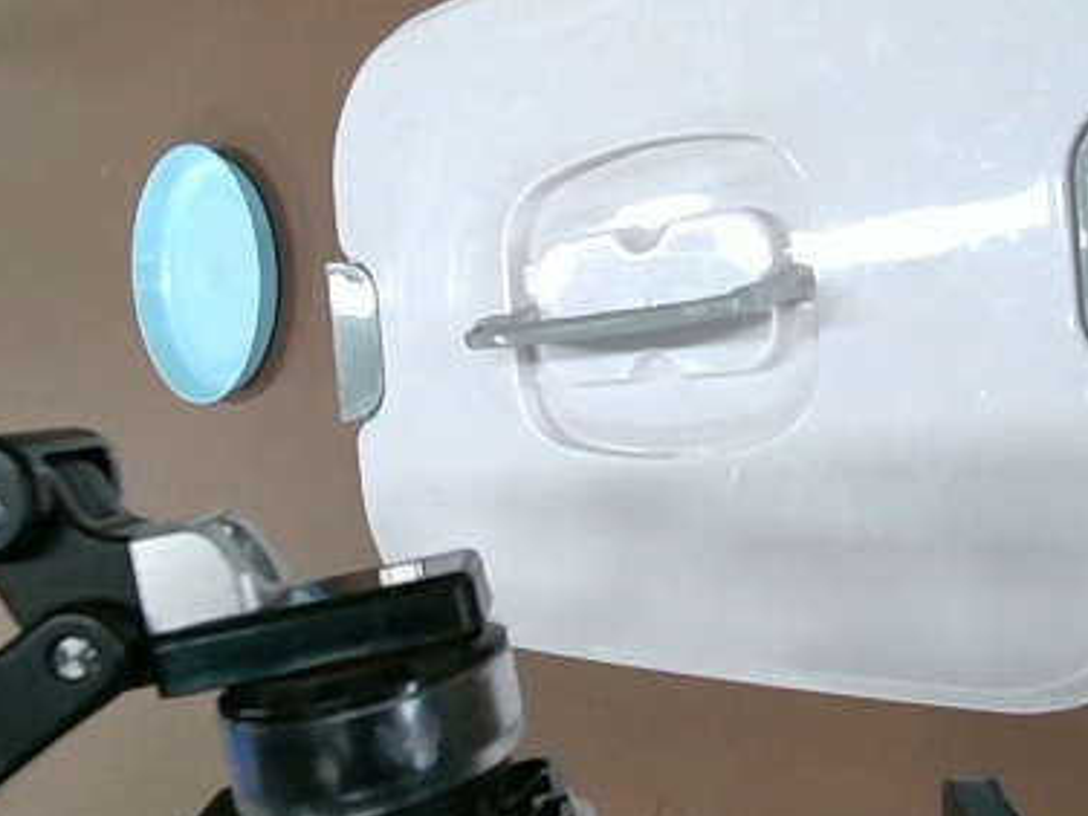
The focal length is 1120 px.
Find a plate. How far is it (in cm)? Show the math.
Position in the image: (206, 276)
Opposite edges: (205, 149), (205, 403)
Apparent span = 403 - 149 = 254 px
Physical span ~ 18.1 cm
Distance = focal length * physical span / apparent span = 1120 * 18.1 / 254 = 79.8 cm
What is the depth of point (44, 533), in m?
0.112
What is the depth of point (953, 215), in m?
0.286
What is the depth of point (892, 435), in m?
0.302
